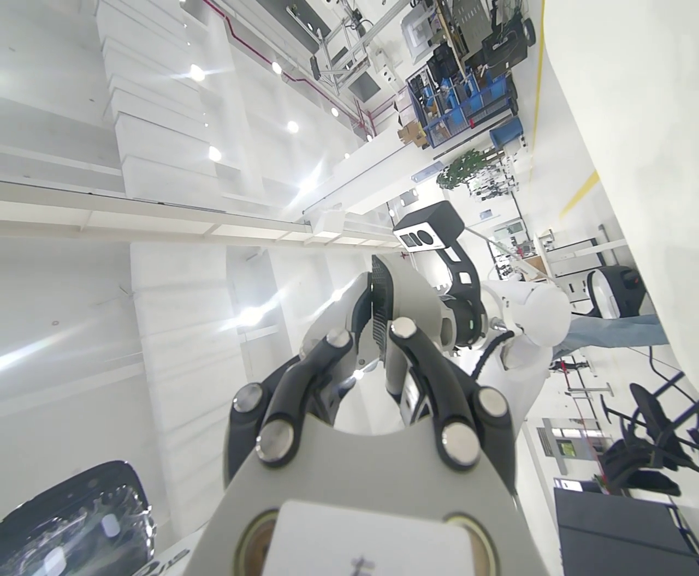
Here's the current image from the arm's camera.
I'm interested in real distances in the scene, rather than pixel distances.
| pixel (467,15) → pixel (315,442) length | 4.47m |
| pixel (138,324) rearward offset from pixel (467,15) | 0.75m |
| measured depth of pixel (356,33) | 3.64m |
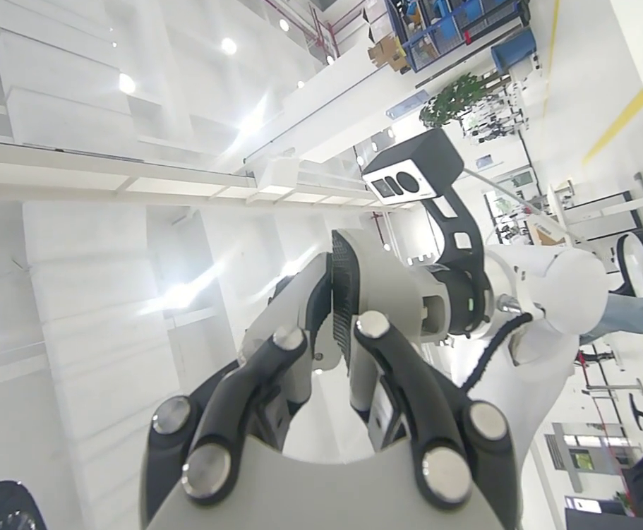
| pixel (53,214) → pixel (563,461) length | 8.39m |
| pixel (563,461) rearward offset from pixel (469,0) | 1.61m |
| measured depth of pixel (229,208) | 5.64m |
